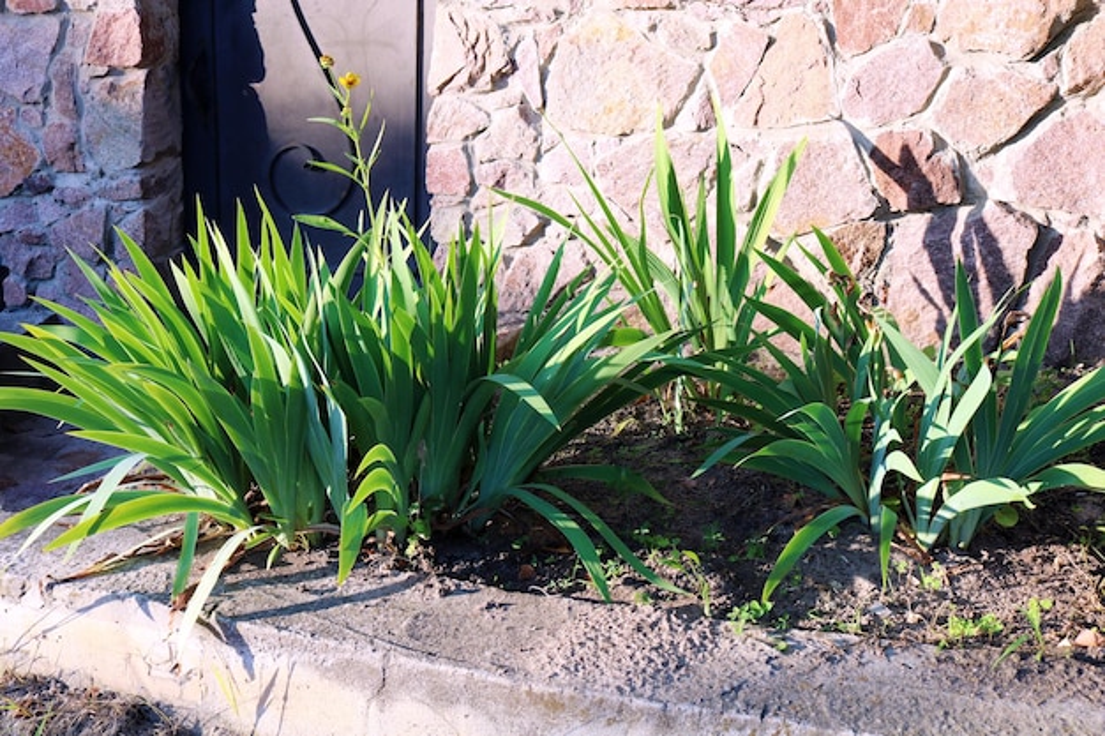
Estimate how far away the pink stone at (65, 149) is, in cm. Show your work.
Endpoints: (61, 120), (61, 171)
Real size ≈ 16.4 cm
Size in the image = 171 - 120 = 51 px
Focal length ≈ 1110 px
Distance = focal length × real size / size in the image = 1110 × 16.4 / 51 = 356.9 cm
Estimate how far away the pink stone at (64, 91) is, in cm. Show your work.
Endpoints: (63, 55), (63, 117)
Real size ≈ 19.6 cm
Size in the image = 117 - 55 = 62 px
Distance = focal length × real size / size in the image = 1110 × 19.6 / 62 = 350.9 cm
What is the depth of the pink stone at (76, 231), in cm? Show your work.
Endpoints: (51, 228), (109, 228)
Real size ≈ 18.7 cm
Size in the image = 109 - 51 = 58 px
Distance = focal length × real size / size in the image = 1110 × 18.7 / 58 = 357.9 cm
